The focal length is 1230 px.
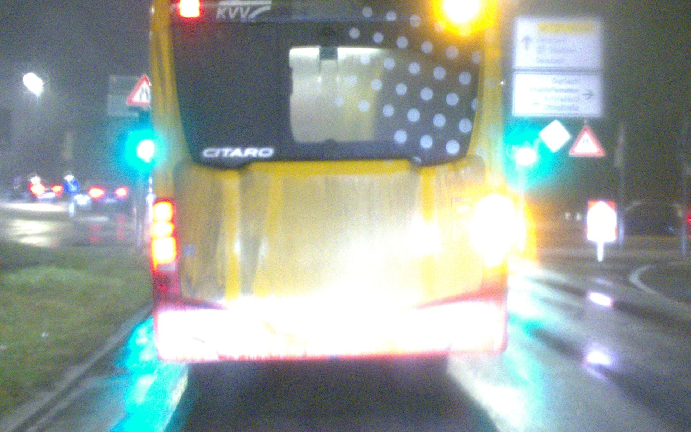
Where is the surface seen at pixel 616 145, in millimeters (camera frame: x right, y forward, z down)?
(6784, 30592, -1636)

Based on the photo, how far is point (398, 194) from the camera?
26.7ft

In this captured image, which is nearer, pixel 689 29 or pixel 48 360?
pixel 48 360

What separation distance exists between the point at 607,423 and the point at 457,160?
2.03 meters

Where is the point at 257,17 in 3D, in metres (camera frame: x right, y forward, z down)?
(-0.56, 8.09, -1.27)

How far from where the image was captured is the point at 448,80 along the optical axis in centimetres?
813

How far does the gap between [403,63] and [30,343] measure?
16.9 feet

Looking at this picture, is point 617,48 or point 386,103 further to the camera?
point 617,48

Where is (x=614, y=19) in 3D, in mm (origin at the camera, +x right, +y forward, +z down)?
(6758, 30717, -4745)

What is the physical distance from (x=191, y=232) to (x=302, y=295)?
2.73ft

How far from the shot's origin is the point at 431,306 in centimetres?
815

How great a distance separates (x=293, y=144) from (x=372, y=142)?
1.74ft

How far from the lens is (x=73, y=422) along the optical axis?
8275 mm

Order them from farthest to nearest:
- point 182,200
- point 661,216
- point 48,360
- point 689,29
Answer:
1. point 689,29
2. point 661,216
3. point 48,360
4. point 182,200

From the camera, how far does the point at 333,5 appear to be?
8.11 meters

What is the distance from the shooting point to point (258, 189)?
8072 millimetres

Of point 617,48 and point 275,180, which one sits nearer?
point 275,180

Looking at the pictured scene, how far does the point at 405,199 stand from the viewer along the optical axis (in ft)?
26.6

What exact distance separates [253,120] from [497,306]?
203cm

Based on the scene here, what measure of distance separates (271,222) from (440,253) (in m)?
1.13

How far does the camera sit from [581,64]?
30.7 metres

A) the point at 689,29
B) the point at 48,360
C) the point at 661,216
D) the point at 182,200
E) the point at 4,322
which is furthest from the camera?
the point at 689,29

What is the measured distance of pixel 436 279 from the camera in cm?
816
